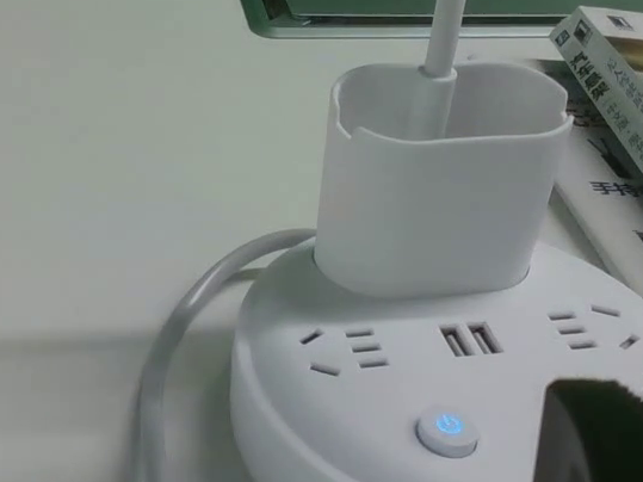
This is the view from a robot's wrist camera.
Prompt: Where along the depth axis is the lit button, counting from the camera, in m?
Response: 0.280m

Prompt: What's the range from the camera to pixel (505, 291), in m?
Response: 0.332m

Prompt: How far is pixel (201, 249) from me, looking through this camera, in m?
Response: 0.383m

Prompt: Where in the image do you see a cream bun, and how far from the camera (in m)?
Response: This photo doesn't show any cream bun.

